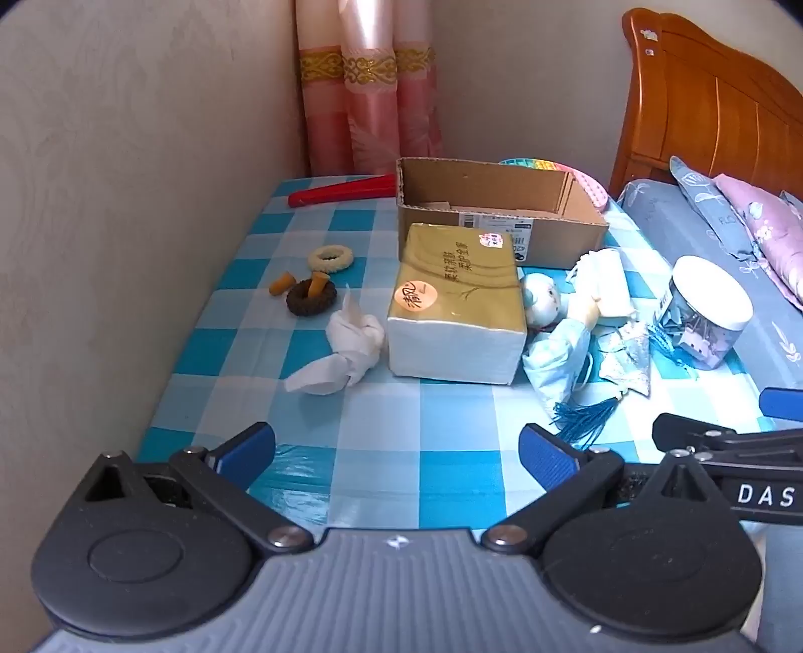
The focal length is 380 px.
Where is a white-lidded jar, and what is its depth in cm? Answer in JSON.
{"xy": [703, 311], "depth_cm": 24.9}
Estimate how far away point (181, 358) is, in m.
0.304
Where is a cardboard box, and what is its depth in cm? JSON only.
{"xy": [470, 202], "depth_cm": 46.4}
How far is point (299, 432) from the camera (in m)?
0.254
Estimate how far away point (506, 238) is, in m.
0.315
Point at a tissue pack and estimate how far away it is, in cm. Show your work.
Location: (455, 314)
Endpoints: (391, 297), (523, 310)
Apparent span = √((523 − 391)² + (310 − 297)²) = 133 px
Physical span ≈ 9.2 cm
Depth = focal length × physical span ÷ apparent span = 380 × 9.2 ÷ 133 = 26.3 cm
